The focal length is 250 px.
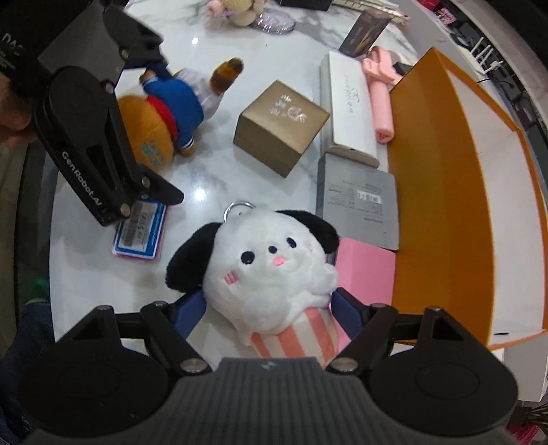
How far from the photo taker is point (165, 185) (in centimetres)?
16.9

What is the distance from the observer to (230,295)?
0.13m

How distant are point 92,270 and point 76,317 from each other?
0.140 ft

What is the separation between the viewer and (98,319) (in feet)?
0.22

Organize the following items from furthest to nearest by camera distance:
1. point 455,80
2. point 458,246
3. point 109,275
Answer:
point 455,80, point 109,275, point 458,246

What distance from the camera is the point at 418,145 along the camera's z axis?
21.9cm

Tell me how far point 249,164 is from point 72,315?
206 mm

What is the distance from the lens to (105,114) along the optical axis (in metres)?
0.11

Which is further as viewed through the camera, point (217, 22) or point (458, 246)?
point (217, 22)

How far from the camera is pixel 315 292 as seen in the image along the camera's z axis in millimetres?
141

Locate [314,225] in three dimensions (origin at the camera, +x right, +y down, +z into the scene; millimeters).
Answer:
(30, -3, 172)

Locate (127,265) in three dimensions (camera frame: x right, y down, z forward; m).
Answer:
(-0.113, 0.027, 0.179)

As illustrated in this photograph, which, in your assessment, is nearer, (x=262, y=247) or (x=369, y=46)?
(x=262, y=247)

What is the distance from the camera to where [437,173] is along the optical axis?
7.35 inches

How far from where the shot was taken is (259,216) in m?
0.15

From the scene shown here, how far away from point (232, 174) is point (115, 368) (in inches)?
7.54

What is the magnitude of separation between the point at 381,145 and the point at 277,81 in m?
0.15

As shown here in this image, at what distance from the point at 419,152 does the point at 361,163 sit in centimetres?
6.3

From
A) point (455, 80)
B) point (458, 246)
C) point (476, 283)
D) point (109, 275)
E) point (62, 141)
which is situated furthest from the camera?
point (455, 80)

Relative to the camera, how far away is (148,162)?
6.66 inches

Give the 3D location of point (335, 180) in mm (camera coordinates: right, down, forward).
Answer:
(59, -46, 227)

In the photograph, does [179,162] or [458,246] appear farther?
[179,162]

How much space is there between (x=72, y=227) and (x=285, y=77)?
0.28m
